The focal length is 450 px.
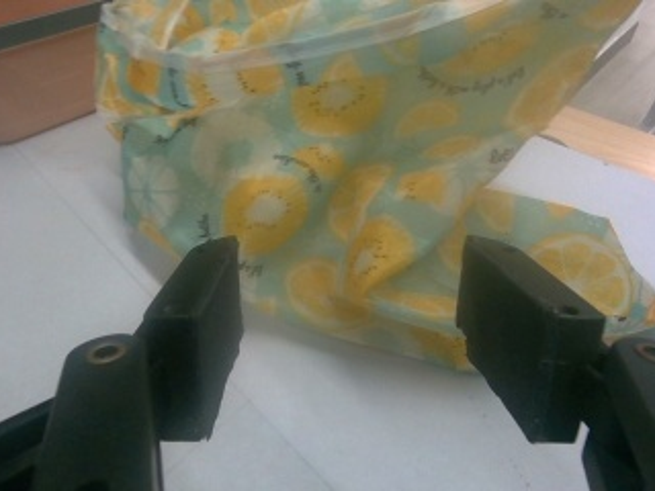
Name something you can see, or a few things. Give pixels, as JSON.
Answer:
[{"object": "cloth", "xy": [369, 172]}]

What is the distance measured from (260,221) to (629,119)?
66.81 inches

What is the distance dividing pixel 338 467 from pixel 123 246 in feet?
0.612

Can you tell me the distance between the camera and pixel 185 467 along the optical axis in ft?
0.621

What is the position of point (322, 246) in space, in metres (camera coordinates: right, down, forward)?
(-0.003, 0.001, 0.223)

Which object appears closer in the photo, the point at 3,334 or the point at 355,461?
the point at 355,461

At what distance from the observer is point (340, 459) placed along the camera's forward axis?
192mm

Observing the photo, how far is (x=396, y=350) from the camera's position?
22.5 centimetres

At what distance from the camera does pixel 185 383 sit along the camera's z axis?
0.239 ft

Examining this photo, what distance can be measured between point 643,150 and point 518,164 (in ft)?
0.414

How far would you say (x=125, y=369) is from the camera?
62mm

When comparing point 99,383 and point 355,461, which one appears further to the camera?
point 355,461

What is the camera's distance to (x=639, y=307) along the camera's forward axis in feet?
0.762

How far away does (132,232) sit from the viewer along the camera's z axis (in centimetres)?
28.8

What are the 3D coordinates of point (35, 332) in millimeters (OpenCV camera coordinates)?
(-158, 47, 234)

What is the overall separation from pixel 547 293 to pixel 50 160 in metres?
0.378

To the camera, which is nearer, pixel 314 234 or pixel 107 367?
pixel 107 367

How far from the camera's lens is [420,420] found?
0.205 meters
